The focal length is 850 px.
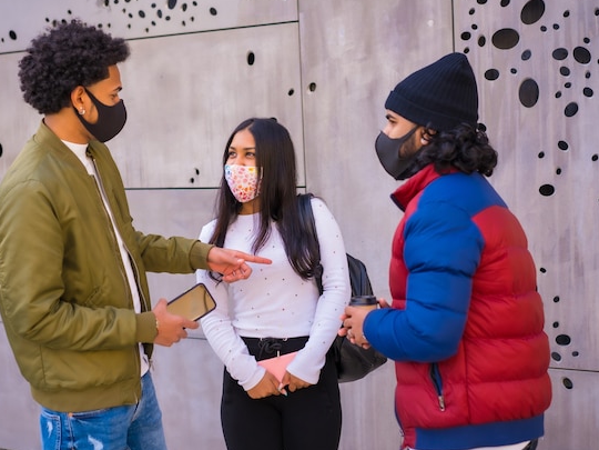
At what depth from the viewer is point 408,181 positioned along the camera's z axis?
237cm

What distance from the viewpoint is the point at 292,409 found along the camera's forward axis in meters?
3.08

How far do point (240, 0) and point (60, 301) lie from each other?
2.57 m

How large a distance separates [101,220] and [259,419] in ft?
3.17

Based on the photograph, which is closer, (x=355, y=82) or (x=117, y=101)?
(x=117, y=101)

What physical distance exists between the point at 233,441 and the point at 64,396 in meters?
0.77

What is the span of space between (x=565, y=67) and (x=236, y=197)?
168 cm

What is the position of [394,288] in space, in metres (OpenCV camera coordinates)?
(0.27, 0.18, 2.41)

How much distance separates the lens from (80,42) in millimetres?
2662

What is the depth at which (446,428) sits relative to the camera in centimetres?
229

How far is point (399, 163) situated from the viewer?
2539mm

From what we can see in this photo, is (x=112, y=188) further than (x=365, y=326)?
Yes

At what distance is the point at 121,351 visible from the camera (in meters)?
2.67

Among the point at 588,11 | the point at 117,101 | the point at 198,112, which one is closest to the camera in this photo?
the point at 117,101

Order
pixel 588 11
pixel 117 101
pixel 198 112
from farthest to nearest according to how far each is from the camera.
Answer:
pixel 198 112 → pixel 588 11 → pixel 117 101

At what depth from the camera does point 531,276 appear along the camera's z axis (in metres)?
2.35

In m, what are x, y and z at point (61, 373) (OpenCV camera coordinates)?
(-0.73, 0.45, 2.58)

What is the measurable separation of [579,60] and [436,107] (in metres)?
1.65

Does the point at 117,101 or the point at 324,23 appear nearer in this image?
the point at 117,101

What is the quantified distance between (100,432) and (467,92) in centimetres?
152

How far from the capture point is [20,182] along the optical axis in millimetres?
2513

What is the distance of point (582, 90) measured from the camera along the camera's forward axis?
3798 millimetres

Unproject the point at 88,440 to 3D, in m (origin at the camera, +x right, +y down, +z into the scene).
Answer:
(-0.66, 0.67, 2.63)
